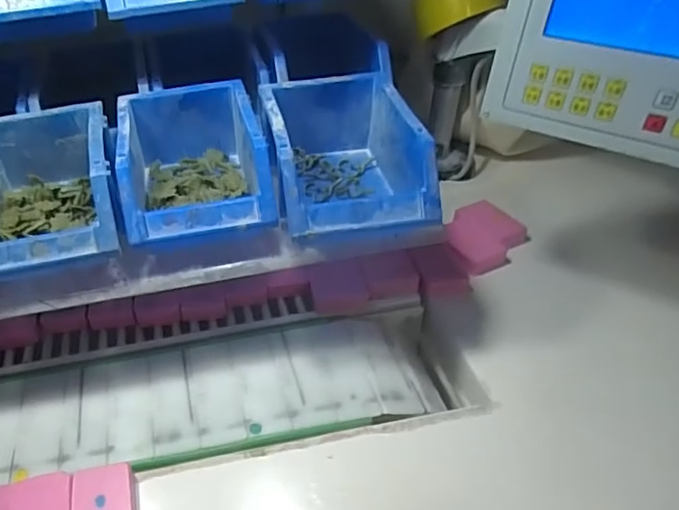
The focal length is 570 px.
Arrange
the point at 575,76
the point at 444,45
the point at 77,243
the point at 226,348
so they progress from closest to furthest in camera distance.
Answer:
1. the point at 77,243
2. the point at 575,76
3. the point at 226,348
4. the point at 444,45

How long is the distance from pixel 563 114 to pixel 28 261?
1.431ft

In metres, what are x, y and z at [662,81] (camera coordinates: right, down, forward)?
(0.220, -0.119, 0.454)

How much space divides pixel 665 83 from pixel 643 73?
15mm

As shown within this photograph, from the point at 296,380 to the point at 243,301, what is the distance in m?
0.115

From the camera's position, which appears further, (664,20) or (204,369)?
(204,369)

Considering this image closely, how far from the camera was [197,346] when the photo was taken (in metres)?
0.532

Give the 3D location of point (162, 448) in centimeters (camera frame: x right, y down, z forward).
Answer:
(-14.4, 15.7, 43.6)

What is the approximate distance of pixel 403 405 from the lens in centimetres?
49.3

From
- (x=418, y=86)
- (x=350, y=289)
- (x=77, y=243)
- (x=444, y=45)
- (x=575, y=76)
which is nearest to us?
(x=77, y=243)

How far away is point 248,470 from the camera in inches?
17.33

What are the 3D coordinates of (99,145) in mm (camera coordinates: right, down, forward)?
(-207, -93, 468)

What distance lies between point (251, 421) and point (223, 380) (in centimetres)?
5.2

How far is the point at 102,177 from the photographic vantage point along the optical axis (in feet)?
1.413

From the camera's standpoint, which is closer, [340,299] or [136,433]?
[136,433]

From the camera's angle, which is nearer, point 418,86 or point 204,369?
point 204,369

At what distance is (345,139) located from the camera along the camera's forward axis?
0.605 meters

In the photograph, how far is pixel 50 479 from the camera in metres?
0.398

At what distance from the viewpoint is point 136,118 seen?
54.2 centimetres

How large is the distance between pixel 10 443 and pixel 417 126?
0.425 metres

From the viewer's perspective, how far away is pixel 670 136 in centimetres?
46.6

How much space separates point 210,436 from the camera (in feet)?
1.473
